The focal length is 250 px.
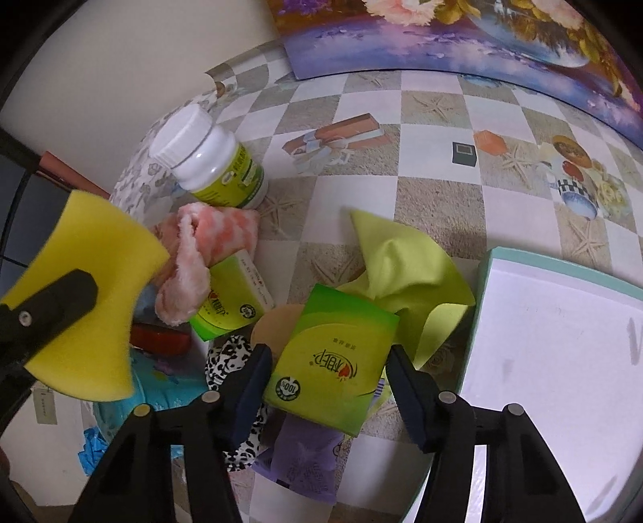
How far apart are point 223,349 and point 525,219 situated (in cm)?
23.6

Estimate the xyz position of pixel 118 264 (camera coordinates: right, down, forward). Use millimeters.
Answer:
(-97, -9, 85)

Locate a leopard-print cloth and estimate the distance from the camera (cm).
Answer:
[229, 358], 15.3 cm

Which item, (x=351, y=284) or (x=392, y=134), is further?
(x=392, y=134)

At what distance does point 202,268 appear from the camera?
0.132 meters

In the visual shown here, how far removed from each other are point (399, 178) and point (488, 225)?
0.246ft

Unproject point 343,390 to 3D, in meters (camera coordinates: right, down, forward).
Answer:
(0.007, 0.047, 0.100)

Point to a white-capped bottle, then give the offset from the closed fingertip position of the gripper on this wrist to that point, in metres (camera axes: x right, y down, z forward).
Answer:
[209,161], offset (-0.081, -0.120, 0.013)

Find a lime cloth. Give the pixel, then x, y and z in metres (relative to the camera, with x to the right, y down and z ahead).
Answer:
(406, 262), at (0.045, -0.012, 0.134)

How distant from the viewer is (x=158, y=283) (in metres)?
0.165

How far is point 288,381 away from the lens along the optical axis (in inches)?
3.92

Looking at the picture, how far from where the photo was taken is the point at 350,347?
10.9 cm

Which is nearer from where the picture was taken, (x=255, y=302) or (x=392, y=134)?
(x=255, y=302)

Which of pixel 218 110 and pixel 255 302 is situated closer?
pixel 255 302

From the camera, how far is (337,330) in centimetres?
11.2

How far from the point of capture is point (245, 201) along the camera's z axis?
0.188 meters

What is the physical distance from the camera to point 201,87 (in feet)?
1.156

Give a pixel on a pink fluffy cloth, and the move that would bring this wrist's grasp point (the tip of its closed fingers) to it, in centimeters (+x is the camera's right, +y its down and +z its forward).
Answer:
[209, 237], offset (-7.7, -6.6, 1.7)

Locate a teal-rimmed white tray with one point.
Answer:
(482,306)

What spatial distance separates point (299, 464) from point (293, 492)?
65mm

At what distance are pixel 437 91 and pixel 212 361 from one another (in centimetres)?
32.1

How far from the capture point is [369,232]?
13.8 cm

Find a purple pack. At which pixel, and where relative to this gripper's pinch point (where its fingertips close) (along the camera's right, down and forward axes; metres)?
[302, 459], offset (-0.014, 0.059, -0.020)
